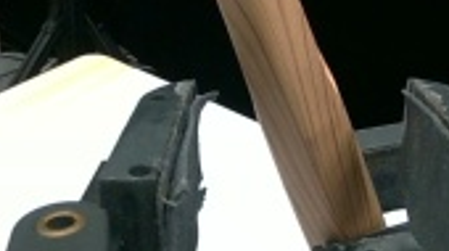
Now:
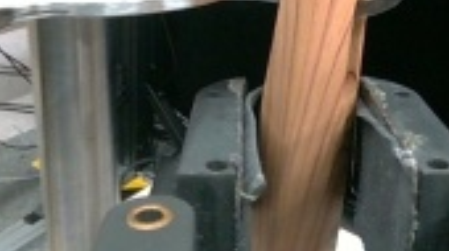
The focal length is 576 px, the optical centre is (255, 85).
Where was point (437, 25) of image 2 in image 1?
out of view
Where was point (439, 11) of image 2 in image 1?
out of view
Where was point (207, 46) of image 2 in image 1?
out of view
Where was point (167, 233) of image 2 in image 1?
on the gripper
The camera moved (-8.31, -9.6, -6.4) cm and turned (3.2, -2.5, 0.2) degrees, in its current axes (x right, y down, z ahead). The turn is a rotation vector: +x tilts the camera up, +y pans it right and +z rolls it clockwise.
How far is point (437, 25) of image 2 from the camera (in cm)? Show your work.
Same point in image 1: out of view, so can't triangulate
Depth by eye ≈ 116.8 cm
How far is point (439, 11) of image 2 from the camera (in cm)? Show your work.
Same point in image 1: out of view, so can't triangulate
Depth by eye ≈ 115.7 cm
